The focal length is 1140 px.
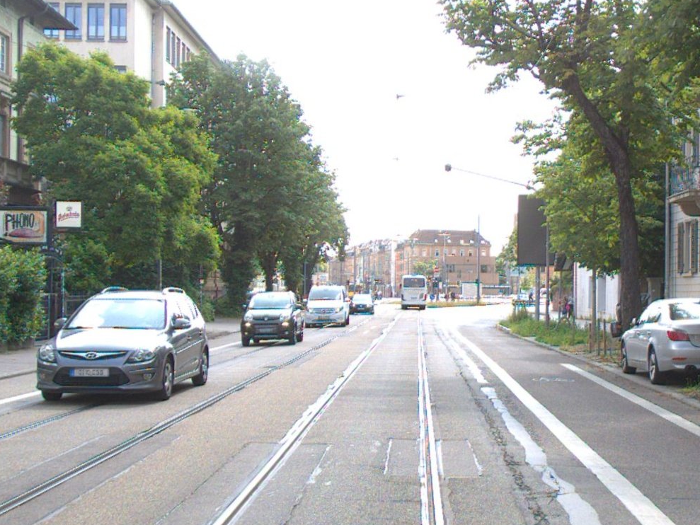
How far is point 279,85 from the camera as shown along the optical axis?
7226cm

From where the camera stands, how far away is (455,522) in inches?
300

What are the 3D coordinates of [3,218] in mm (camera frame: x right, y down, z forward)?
(-10583, -1289, 35996)

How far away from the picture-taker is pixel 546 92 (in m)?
26.1

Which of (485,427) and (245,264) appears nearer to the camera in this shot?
(485,427)

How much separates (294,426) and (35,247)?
24.3m

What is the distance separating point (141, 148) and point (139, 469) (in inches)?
1288

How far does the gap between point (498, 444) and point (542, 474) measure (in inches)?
78.6

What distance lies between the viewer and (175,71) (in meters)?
80.1

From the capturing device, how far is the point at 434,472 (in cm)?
995

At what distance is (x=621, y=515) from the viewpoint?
307 inches

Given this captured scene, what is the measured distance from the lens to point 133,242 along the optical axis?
133 ft

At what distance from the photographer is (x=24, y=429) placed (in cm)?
1297

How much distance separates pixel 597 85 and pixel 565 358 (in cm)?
651

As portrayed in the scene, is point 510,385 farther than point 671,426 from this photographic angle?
Yes

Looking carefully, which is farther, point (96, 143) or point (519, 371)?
point (96, 143)

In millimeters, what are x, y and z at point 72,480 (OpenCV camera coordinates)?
(-2232, 1679, 9401)

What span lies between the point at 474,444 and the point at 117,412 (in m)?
5.36

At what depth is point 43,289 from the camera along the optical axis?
31925 mm

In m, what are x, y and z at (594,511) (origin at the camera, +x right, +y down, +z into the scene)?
(1.71, 1.66, 7.86)

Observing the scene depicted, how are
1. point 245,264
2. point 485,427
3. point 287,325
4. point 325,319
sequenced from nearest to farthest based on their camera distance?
point 485,427 < point 287,325 < point 325,319 < point 245,264

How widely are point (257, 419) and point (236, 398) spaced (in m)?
2.80

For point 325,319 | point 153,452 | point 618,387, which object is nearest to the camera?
point 153,452
